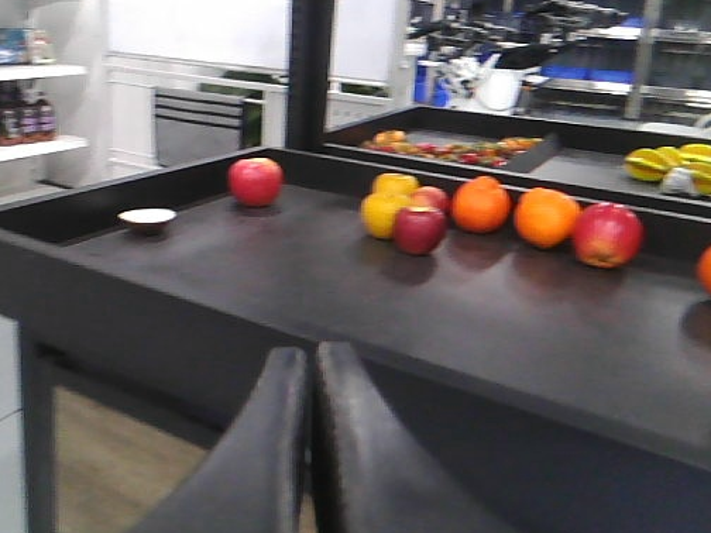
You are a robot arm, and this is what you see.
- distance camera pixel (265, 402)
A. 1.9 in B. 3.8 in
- B. 3.8 in
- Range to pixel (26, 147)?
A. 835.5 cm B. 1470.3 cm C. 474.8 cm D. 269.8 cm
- D. 269.8 cm
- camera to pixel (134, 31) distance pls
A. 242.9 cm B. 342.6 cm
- A. 242.9 cm
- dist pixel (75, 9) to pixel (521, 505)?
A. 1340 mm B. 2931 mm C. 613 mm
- B. 2931 mm
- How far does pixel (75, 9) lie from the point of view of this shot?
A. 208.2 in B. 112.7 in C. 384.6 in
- B. 112.7 in
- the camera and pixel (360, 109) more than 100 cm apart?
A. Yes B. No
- A. Yes
